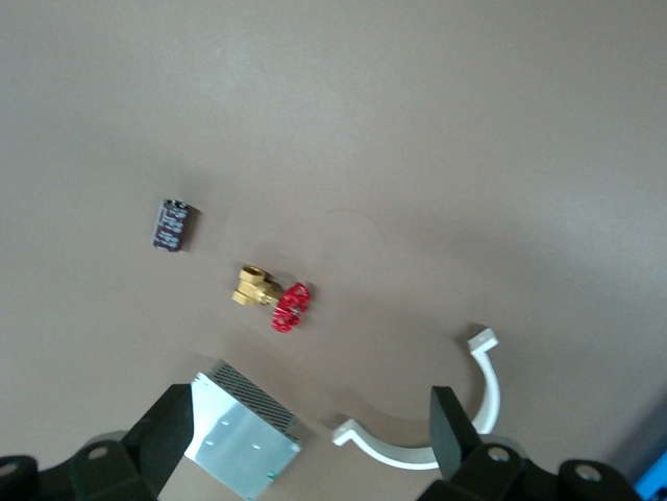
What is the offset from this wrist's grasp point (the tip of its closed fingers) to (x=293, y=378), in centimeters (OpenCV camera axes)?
(-3.7, 7.3, 27.7)

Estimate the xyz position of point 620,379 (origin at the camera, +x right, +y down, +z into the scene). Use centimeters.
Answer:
(27.7, 12.1, 39.1)

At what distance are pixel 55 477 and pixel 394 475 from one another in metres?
0.418

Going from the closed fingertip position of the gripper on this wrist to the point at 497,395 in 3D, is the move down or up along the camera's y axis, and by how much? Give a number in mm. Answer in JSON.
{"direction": "down", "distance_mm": 73}

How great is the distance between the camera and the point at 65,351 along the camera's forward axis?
477 mm

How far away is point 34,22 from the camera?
398 mm

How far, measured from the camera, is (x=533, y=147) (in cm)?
35.8

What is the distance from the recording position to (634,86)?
0.337 metres

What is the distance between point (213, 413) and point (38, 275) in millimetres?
260

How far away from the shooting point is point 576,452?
16.27 inches

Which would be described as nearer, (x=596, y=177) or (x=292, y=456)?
(x=596, y=177)

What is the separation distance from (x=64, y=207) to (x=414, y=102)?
1.261 feet

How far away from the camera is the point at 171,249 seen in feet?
1.319

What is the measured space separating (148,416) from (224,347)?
33.1 cm

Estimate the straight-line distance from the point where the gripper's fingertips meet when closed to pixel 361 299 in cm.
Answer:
25.0

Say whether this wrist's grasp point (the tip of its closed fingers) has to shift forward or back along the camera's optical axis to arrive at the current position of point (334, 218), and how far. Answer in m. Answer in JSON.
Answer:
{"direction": "forward", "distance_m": 0.233}

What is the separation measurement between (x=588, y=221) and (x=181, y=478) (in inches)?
21.02

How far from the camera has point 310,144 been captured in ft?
1.266

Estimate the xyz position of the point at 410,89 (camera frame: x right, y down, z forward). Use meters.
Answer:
(0.066, -0.149, 0.362)

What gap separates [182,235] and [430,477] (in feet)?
1.227

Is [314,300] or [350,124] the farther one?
[314,300]

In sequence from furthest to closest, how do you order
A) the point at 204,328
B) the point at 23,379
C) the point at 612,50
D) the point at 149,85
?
the point at 23,379, the point at 204,328, the point at 149,85, the point at 612,50

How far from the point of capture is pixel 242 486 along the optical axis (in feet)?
1.425

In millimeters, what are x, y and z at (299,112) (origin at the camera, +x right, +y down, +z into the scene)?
(-35, -134, 381)

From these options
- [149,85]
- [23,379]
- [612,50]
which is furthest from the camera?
[23,379]

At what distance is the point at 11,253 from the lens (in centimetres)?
45.8

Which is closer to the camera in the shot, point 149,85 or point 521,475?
point 521,475
